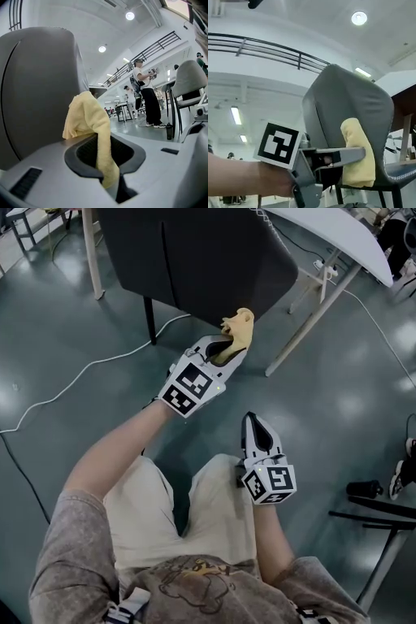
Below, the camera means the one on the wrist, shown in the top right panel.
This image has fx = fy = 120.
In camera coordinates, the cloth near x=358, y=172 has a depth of 19.4 centimeters.
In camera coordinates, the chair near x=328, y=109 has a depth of 40.1 centimeters.
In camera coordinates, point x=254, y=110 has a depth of 426.5 centimeters.
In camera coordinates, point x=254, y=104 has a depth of 395.6 centimeters.
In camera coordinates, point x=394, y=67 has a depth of 653.9 centimeters.
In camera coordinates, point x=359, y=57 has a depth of 525.3 centimeters.
